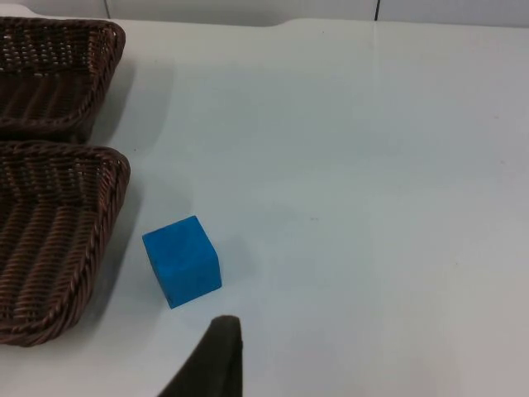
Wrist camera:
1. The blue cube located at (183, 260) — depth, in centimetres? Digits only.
40.6
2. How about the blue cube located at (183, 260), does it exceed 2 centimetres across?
yes
